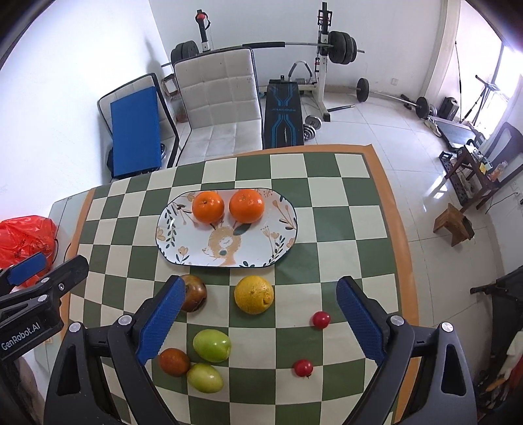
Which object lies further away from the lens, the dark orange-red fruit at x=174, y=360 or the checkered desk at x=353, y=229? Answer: From the camera's viewpoint, the farther of the dark orange-red fruit at x=174, y=360 and the checkered desk at x=353, y=229 is the checkered desk.
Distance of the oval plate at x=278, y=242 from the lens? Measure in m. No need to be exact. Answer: The distance between the lens and the oval plate at x=278, y=242 is 0.36 metres.
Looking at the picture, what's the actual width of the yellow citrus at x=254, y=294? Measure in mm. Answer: The physical width of the yellow citrus at x=254, y=294 comes out to 61 millimetres.
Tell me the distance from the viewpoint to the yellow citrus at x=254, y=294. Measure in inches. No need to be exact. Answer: The yellow citrus at x=254, y=294 lies at roughly 11 inches from the camera.
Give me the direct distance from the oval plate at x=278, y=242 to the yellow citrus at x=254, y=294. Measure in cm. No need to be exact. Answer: The distance from the oval plate at x=278, y=242 to the yellow citrus at x=254, y=294 is 12 centimetres.
